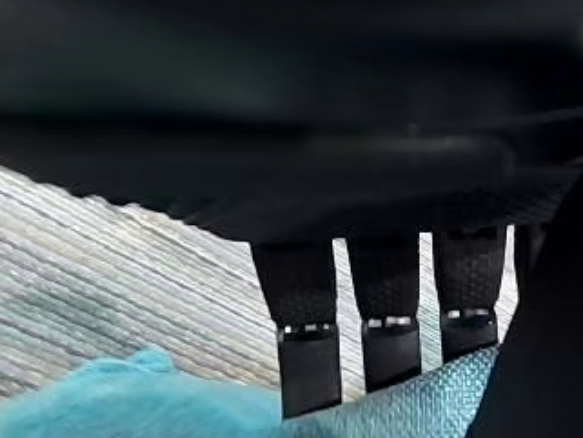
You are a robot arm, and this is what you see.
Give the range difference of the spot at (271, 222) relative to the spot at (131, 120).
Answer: 25 mm.
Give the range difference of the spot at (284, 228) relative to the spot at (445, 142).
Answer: 26 mm.
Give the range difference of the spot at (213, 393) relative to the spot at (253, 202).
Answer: 63 mm.
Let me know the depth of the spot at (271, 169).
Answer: 75 mm.
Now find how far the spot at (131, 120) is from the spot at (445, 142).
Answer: 36 mm.
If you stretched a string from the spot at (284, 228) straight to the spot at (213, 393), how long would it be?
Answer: 72 mm.
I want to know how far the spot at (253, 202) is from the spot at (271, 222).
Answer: 8 mm.
